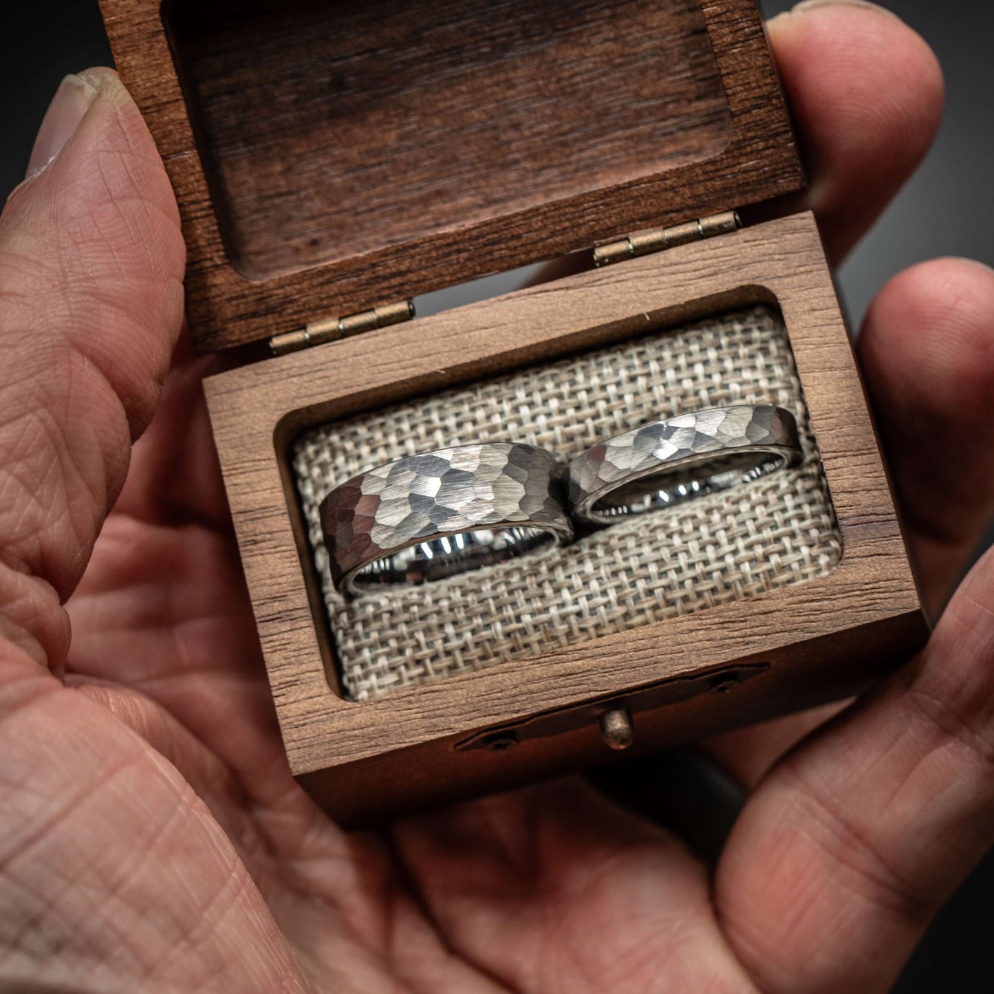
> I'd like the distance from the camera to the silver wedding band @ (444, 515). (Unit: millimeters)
The camera sees the silver wedding band @ (444, 515) at a depth of 138 millimeters.
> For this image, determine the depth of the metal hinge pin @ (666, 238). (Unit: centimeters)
Measured from the camera, the metal hinge pin @ (666, 238) is 14.8 centimeters away.
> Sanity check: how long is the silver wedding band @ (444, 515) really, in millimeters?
The overall length of the silver wedding band @ (444, 515) works out to 21 millimeters.
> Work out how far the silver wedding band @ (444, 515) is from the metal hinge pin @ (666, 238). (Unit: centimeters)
From the silver wedding band @ (444, 515) to the metal hinge pin @ (666, 238) it is 3.4 centimeters.
